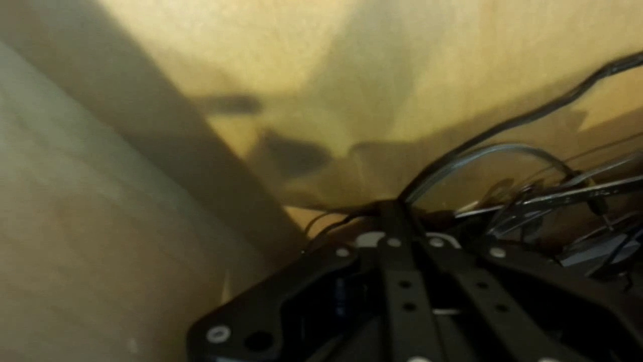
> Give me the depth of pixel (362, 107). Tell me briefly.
The camera is 4.9 inches from pixel (362, 107).
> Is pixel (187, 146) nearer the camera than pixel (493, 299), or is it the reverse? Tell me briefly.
pixel (493, 299)
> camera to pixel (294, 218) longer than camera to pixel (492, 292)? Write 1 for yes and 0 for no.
1
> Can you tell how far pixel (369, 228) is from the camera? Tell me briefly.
It's roughly 6.9 inches from the lens.
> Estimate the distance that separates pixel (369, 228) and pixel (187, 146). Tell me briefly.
Estimated: 3.7 inches.
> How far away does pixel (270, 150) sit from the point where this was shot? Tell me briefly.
Roughly 5.1 inches from the viewpoint.
